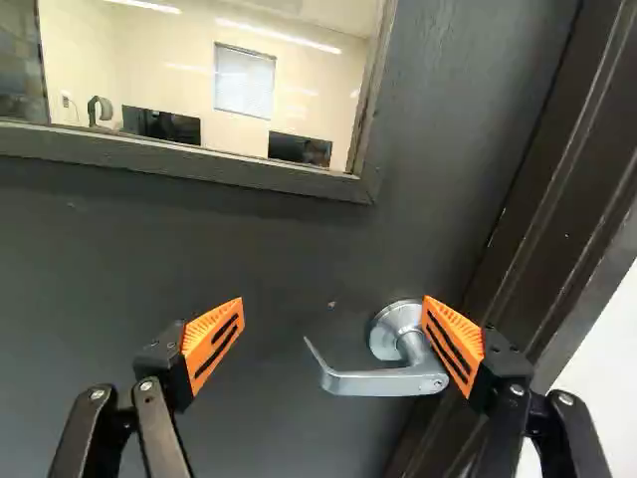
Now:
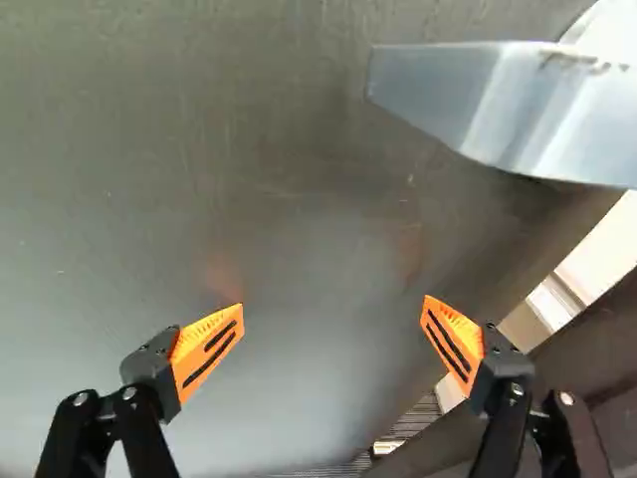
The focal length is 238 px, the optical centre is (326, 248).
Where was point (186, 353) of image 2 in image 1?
moved
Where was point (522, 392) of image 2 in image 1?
on the gripper
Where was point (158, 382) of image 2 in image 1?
on the gripper
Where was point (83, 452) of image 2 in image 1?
on the gripper
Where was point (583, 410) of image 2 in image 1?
on the gripper
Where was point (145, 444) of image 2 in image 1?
on the gripper
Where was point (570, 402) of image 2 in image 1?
on the gripper
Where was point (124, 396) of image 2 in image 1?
on the gripper
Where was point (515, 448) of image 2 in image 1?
on the gripper
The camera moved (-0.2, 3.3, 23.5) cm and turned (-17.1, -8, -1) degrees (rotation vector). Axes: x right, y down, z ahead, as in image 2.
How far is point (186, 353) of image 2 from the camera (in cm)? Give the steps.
Match in image 1: it moved, so can't triangulate
Estimated depth ≈ 12.0 cm
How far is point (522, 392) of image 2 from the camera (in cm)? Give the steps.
Match in image 1: it moves with the camera, so can't triangulate
Estimated depth ≈ 10.2 cm
